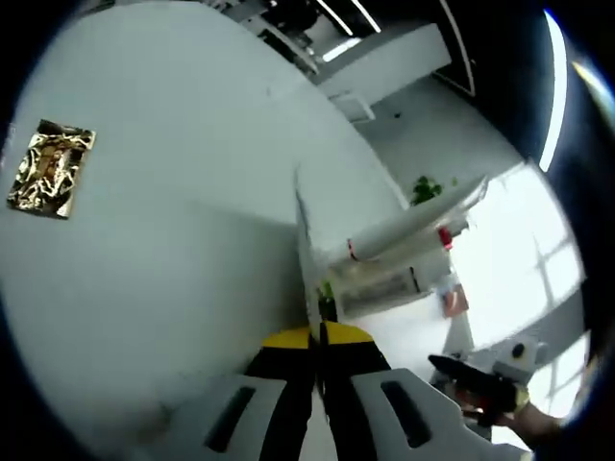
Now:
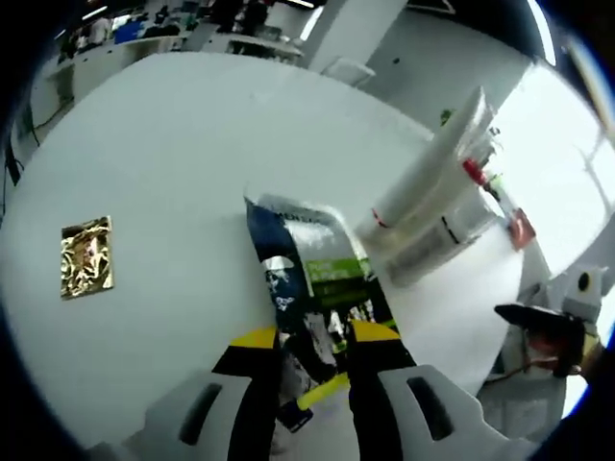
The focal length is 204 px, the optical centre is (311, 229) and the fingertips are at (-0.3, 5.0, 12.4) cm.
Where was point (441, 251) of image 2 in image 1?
[401, 294]
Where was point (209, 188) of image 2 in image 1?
[202, 165]
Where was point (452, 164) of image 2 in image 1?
[431, 227]
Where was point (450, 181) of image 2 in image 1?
[422, 240]
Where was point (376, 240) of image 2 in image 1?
[339, 269]
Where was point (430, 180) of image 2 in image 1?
[410, 233]
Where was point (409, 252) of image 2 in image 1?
[374, 287]
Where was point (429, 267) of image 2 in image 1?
[382, 306]
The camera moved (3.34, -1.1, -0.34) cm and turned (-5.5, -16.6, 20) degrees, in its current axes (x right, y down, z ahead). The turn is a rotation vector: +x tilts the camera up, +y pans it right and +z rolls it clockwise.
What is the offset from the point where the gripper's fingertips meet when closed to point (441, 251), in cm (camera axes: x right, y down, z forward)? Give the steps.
In image 1: (401, 294)
Lens distortion: too large to triangulate
Estimated depth ≈ 14.5 cm
Right of the camera ≈ 10.8 cm
Down from the camera ≈ 1.8 cm
From the fingertips = (right, down, depth) − fingertips = (10.8, 1.8, 14.5) − (-0.3, 5.0, 12.4) = (11.1, -3.2, 2.1) cm
Is that point where the fingertips would close? no
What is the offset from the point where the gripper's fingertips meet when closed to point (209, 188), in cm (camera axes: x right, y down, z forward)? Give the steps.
In image 1: (202, 165)
Lens distortion: too large to triangulate
Estimated depth ≈ 17.1 cm
Right of the camera ≈ -9.5 cm
Down from the camera ≈ -3.8 cm
From the fingertips = (right, down, depth) − fingertips = (-9.5, -3.8, 17.1) − (-0.3, 5.0, 12.4) = (-9.2, -8.8, 4.7) cm
Is that point where the fingertips would close? no
